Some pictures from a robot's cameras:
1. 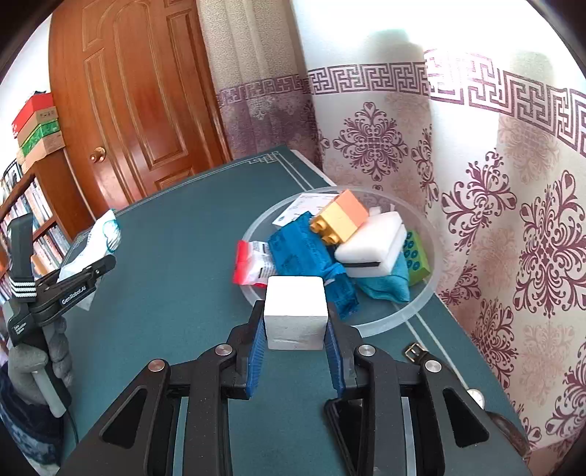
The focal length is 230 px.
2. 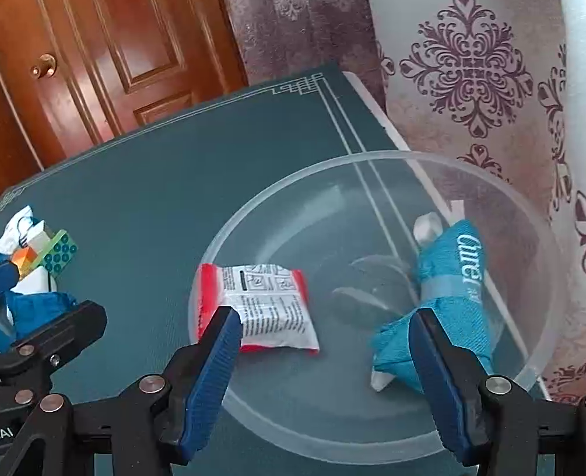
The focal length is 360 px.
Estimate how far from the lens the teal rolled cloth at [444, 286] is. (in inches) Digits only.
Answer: 7
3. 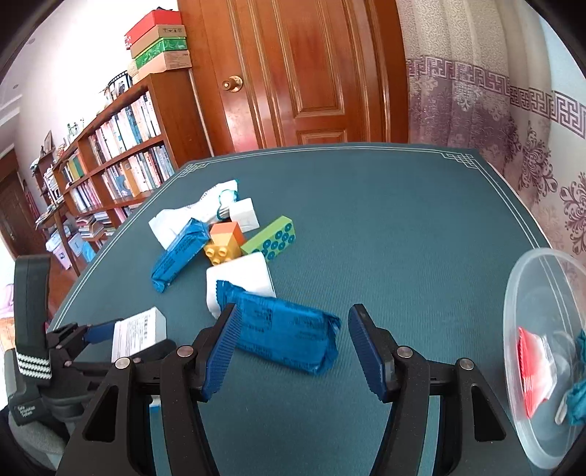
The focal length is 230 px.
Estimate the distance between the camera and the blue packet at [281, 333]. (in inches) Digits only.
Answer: 6
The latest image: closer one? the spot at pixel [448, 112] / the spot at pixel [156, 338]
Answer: spot at pixel [156, 338]
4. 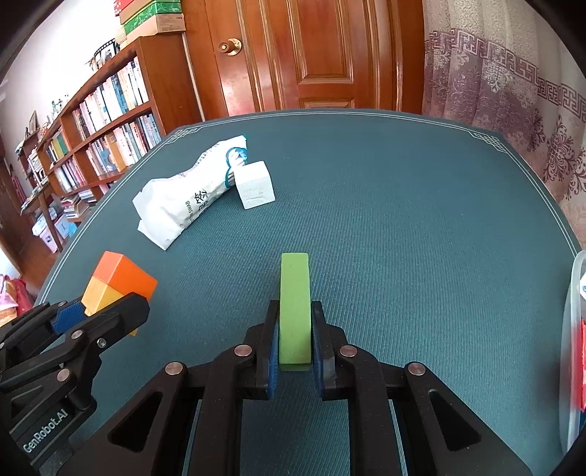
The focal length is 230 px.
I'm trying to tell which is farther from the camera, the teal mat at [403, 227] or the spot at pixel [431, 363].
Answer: teal mat at [403, 227]
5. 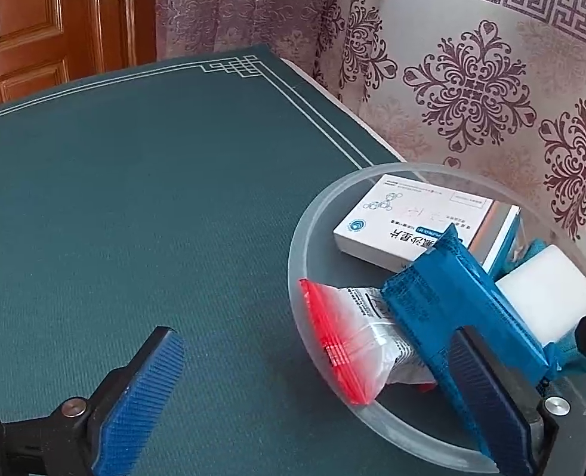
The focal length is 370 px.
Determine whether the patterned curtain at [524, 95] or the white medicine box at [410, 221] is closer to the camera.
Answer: white medicine box
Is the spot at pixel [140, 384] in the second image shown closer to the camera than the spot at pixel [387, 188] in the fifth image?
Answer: Yes
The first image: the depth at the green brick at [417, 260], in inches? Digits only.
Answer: 8
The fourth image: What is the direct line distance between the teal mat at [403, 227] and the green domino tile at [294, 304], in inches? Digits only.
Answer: 5
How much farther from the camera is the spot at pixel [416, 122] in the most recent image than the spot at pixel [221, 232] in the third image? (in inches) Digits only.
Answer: 4
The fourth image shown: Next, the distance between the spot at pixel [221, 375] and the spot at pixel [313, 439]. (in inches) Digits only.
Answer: 3
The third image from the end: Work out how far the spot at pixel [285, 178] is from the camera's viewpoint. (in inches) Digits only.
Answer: 15
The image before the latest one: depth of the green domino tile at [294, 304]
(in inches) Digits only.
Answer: 4
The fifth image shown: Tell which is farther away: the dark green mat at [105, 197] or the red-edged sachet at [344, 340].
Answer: dark green mat
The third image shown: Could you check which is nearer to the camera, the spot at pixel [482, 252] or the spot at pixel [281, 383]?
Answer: spot at pixel [281, 383]
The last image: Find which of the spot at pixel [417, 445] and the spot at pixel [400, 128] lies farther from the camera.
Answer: spot at pixel [400, 128]
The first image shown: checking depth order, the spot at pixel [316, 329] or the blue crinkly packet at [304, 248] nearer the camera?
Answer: spot at pixel [316, 329]
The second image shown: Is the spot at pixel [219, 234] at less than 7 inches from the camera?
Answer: No
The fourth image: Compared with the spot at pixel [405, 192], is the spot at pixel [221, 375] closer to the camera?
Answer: Yes
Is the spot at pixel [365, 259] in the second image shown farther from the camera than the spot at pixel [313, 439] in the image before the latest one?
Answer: Yes
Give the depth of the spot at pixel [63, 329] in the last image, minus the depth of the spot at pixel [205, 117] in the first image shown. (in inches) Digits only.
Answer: -23
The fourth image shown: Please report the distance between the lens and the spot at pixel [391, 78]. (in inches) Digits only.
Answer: 21
